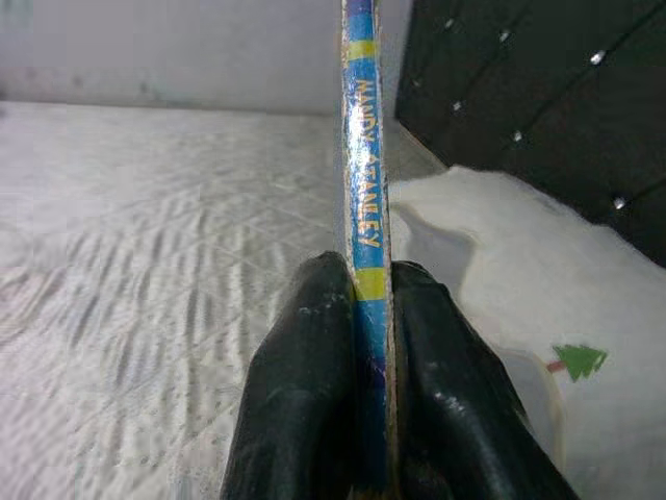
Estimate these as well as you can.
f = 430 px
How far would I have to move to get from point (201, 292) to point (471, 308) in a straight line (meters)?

0.40 meters.

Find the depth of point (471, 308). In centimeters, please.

52 centimeters.

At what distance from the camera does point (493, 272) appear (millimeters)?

535 millimeters.

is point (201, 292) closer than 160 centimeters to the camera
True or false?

True.

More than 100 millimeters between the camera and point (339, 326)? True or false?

False.

